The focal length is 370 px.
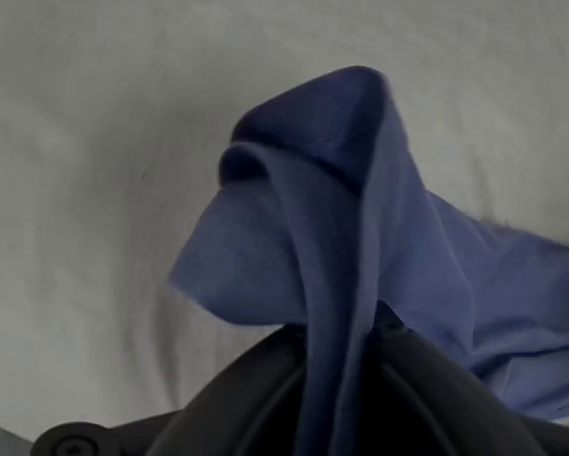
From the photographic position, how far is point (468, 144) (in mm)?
245

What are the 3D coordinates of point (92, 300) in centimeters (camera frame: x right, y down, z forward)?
(-11.8, 4.9, 21.3)

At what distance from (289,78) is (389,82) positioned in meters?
0.07

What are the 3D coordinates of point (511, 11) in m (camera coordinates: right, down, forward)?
(0.219, -0.205, 0.269)

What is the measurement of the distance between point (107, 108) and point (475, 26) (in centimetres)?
30.9

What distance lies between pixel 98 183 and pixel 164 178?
45 mm

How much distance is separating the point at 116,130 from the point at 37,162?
2.50 inches

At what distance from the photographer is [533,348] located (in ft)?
0.73

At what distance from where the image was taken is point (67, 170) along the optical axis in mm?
222

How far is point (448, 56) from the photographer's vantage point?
0.25 m

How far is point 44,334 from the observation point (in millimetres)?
206

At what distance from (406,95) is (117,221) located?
0.706 feet

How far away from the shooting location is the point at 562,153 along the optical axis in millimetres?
252

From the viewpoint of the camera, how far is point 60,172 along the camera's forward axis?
0.726 ft

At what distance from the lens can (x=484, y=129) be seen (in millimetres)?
248

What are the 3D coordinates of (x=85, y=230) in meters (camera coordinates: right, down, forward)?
(-0.125, 0.007, 0.218)

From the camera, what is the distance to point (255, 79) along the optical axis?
0.24 meters

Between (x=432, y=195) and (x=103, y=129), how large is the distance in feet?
0.74
